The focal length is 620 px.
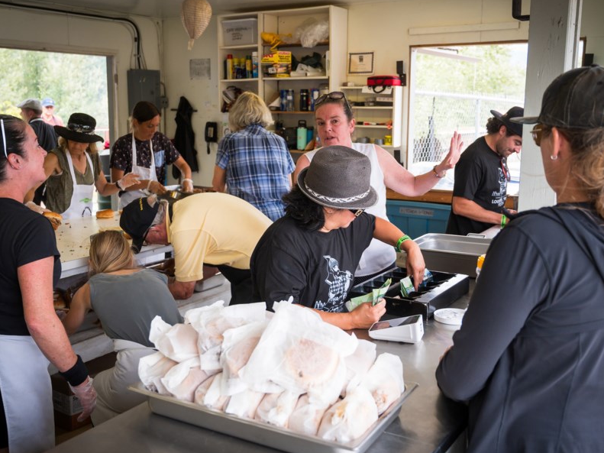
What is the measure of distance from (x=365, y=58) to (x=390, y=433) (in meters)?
6.19

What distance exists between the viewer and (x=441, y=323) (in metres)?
2.18

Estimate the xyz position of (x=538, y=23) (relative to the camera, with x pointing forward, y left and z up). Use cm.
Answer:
(281, -108, 93)

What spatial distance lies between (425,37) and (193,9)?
2610 millimetres

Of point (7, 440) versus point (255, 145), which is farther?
point (255, 145)

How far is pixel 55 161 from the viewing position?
4.48 meters

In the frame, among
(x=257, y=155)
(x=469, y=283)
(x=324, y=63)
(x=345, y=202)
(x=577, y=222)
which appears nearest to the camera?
(x=577, y=222)

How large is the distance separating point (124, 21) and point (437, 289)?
730 centimetres

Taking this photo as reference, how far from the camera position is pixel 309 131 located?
7.57m

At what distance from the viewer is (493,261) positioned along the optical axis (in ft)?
4.19

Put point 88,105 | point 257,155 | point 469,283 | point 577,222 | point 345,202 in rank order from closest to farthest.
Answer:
point 577,222 → point 345,202 → point 469,283 → point 257,155 → point 88,105

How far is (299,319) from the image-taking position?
1409 millimetres

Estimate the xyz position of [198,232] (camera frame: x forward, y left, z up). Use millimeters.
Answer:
(3118, 512, -30)

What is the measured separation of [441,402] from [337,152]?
0.94 m

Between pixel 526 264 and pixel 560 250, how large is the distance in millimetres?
72

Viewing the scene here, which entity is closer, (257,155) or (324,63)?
(257,155)

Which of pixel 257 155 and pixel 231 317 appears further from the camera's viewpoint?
pixel 257 155

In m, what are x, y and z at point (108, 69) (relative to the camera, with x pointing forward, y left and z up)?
(8.49, 2.61, 2.13)

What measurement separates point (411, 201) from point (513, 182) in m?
1.20

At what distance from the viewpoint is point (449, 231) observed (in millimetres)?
4011

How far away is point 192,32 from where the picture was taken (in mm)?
5710

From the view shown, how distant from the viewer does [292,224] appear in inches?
85.9

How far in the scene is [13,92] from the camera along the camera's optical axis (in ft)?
26.3
